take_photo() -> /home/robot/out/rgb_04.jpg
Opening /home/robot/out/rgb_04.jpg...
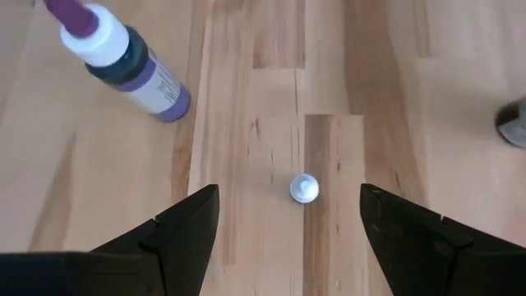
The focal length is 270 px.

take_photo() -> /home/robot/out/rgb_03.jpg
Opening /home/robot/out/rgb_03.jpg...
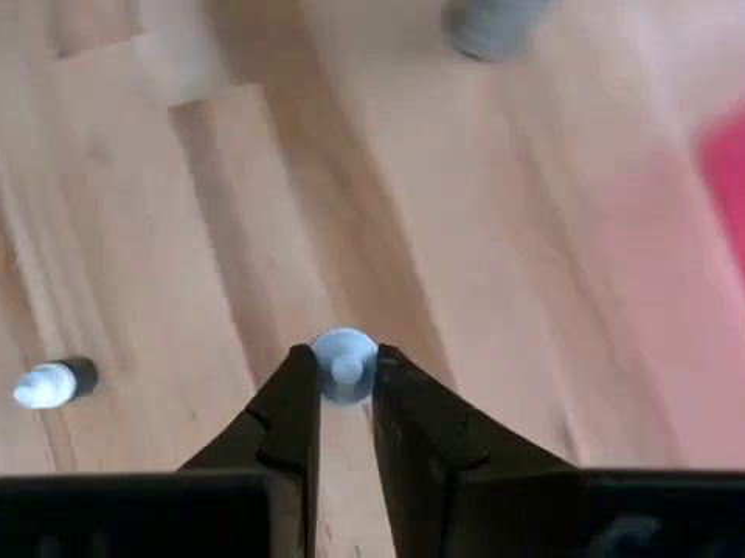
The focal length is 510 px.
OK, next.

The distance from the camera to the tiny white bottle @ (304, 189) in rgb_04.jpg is 6 inches.
